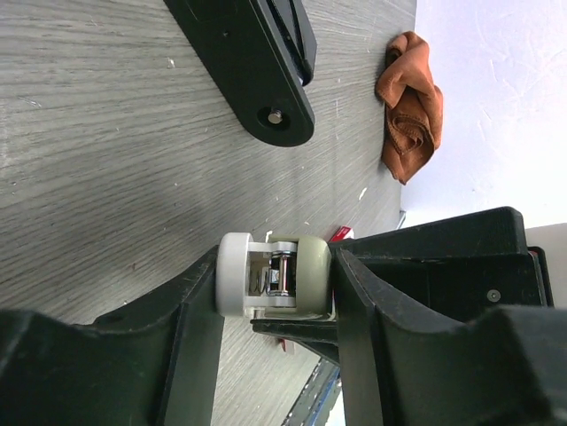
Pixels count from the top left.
Q: Say which is more distant from the camera: the spot at x=58, y=187 or the spot at x=329, y=375.
A: The more distant is the spot at x=329, y=375.
Q: Quick check: how far is the spot at x=477, y=280 from the spot at x=534, y=290? Round it.
A: 2 centimetres
Q: Checking: how far is the spot at x=477, y=280 from my camera right now? Round it.
A: Roughly 17 centimetres.
Q: What depth does the camera see the spot at x=253, y=197 at? Round it.
A: Estimated at 22 centimetres.
Q: The spot at x=534, y=290 — depth? Round it.
A: Close to 15 centimetres.
Q: Quick one: depth of the spot at x=447, y=91? Round it.
A: About 64 centimetres.
Q: Compute the depth of the spot at x=46, y=295 in camera coordinates. Round it.
A: Somewhere near 12 centimetres.
